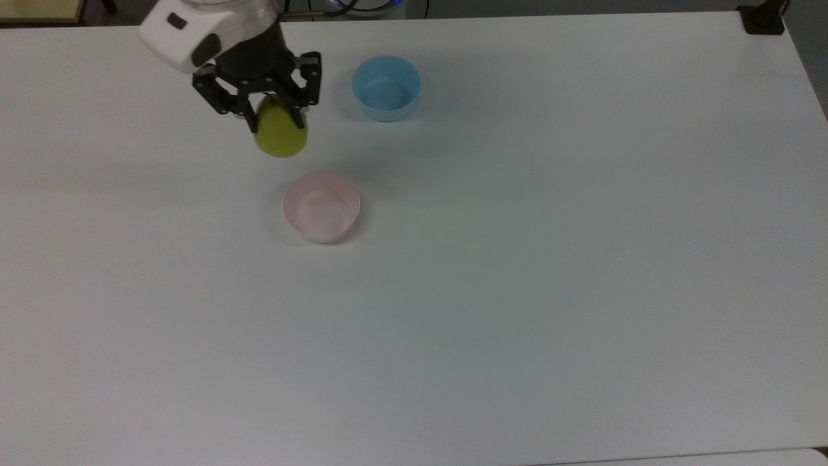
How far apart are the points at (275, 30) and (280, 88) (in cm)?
8.1
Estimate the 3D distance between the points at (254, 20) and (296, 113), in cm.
17.1
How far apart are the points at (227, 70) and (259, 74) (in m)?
0.031
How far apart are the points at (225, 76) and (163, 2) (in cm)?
11.3
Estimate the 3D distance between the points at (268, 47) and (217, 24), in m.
0.070
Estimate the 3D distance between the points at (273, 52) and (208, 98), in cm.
11.4
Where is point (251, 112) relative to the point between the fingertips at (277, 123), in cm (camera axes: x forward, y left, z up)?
-2.1, 2.6, 0.8
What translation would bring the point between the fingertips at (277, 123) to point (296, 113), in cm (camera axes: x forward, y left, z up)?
-2.8, -3.0, 0.6
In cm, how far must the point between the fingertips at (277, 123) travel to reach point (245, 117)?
4.4
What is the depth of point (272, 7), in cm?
52.9
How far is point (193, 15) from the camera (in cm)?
49.6
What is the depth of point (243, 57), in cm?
55.7
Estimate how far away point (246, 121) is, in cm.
68.4
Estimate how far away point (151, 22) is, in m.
0.504
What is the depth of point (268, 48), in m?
0.562
